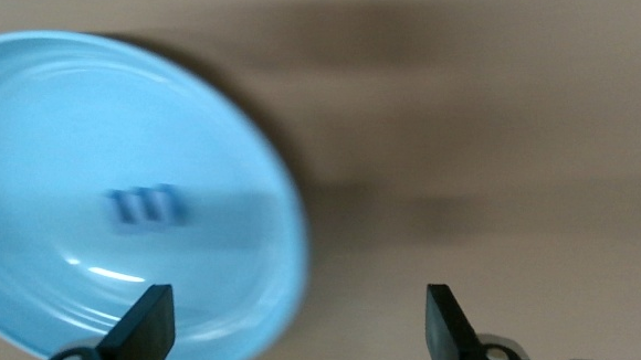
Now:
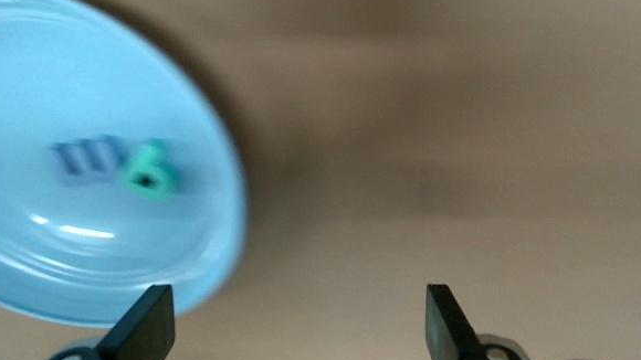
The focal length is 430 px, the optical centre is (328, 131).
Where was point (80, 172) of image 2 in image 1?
[134, 221]
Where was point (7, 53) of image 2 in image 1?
[67, 103]
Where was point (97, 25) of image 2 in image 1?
[160, 73]
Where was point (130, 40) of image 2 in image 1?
[196, 87]
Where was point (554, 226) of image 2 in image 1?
[626, 263]
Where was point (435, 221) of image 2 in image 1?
[499, 260]
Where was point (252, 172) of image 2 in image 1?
[308, 215]
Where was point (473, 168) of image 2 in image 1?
[538, 204]
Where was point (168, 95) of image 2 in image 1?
[227, 140]
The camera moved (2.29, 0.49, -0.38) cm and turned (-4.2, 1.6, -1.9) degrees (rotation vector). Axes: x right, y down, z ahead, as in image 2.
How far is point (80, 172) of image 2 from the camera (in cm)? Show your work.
In image 1: (134, 221)
Lens distortion: small
Corrected for the turn = (134, 221) rotated by (4.2, -1.6, 1.9) degrees = (119, 183)
Shift in x = 119 − 80 = 39 px
Pixels from centre = 119 − 328 = -209 px
Depth = (focal length × move right − pixels from centre × move ahead) / shift = (430 × 2.29 − (-209) × (-0.38)) / 39 = (984.7 − 79.42) / 39 = 905.28 / 39 = 23.2 cm
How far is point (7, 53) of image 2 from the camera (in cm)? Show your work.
In image 1: (67, 103)
Lens distortion: small
Corrected for the turn = (67, 103) rotated by (4.2, -1.6, 1.9) degrees = (50, 61)
Shift in x = 50 − 7 = 43 px
Pixels from centre = 50 − 328 = -278 px
Depth = (focal length × move right − pixels from centre × move ahead) / shift = (430 × 2.29 − (-278) × (-0.38)) / 43 = (984.7 − 105.64) / 43 = 879.06 / 43 = 20.4 cm
